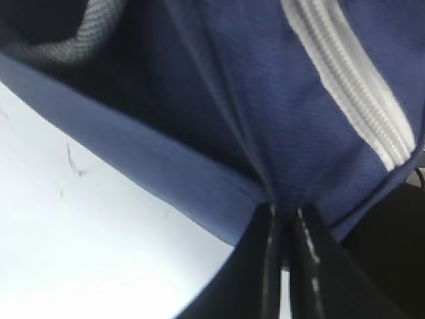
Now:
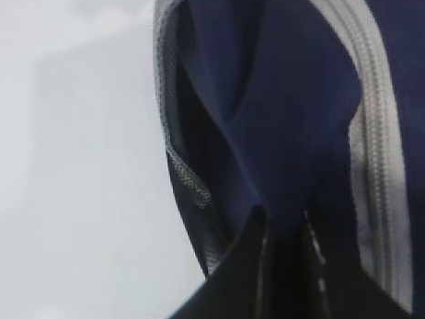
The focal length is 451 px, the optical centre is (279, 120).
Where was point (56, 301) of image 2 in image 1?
out of view
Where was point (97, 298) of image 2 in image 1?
out of view
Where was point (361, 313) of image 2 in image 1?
on the gripper
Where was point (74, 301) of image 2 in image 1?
out of view
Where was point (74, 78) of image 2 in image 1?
out of view
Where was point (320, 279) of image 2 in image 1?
on the gripper
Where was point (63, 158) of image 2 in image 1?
out of view
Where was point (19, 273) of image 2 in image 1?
out of view
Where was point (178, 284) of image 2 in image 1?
out of view
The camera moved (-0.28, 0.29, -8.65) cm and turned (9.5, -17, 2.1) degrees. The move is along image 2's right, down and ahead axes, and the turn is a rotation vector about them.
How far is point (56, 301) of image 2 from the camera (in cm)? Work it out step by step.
Match in image 1: out of view, so can't triangulate
Estimated depth: about 36.6 cm
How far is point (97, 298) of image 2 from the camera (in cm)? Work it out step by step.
Match in image 1: out of view, so can't triangulate
Estimated depth: about 36.3 cm
